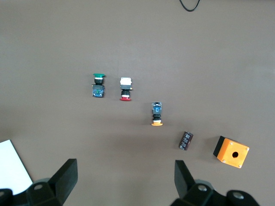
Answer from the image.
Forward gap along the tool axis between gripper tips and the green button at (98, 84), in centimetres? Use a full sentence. Moving straight along its axis, the tool tip reaches the level of the green button at (98, 84) after 41.9 centimetres.
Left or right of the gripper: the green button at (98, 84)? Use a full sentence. To center on the green button at (98, 84), the arm must translate left.
